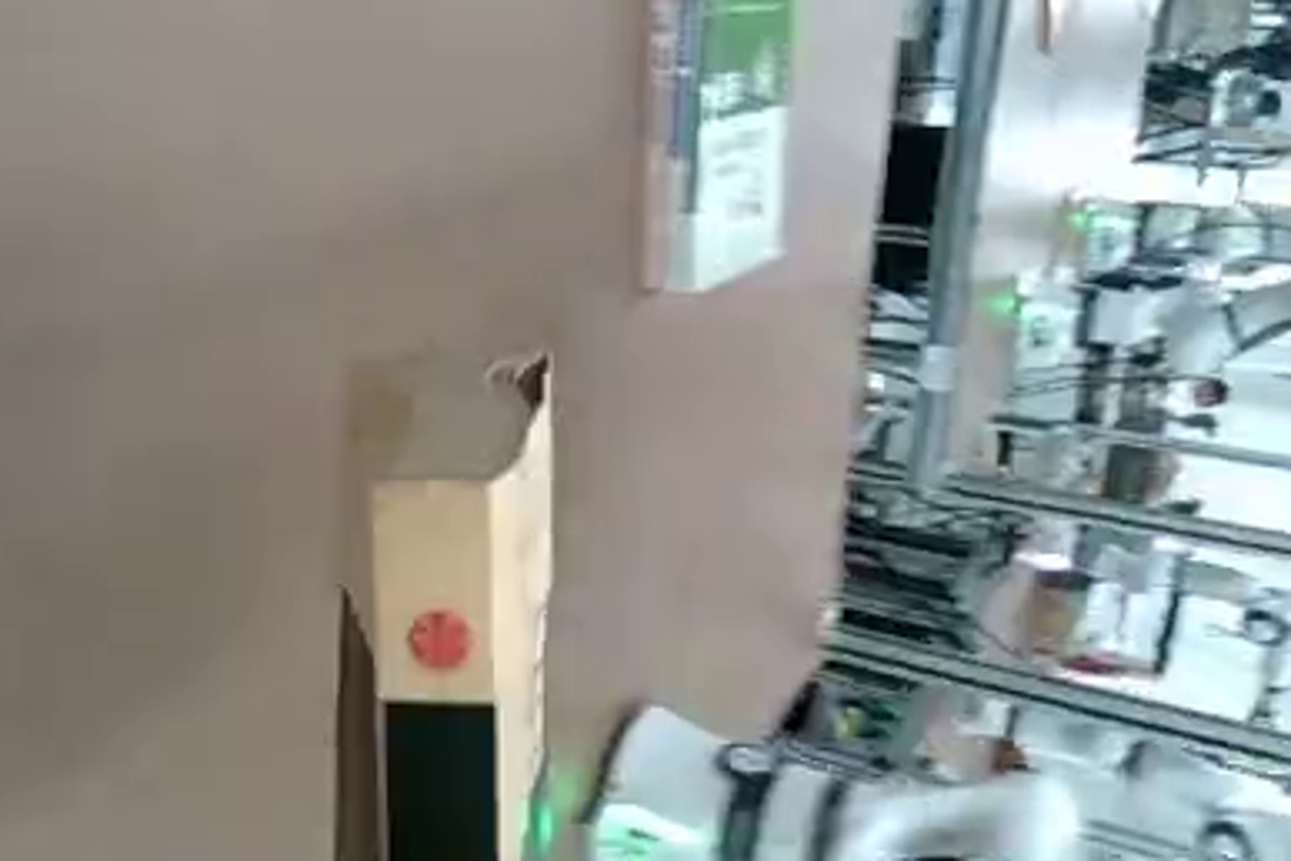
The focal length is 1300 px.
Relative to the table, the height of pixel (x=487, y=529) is 35.7 cm.
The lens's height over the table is 41.2 cm.
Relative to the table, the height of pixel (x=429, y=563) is 35.3 cm.
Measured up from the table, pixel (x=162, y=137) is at 0.0 cm.
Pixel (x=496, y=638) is 35.9 cm above the table.
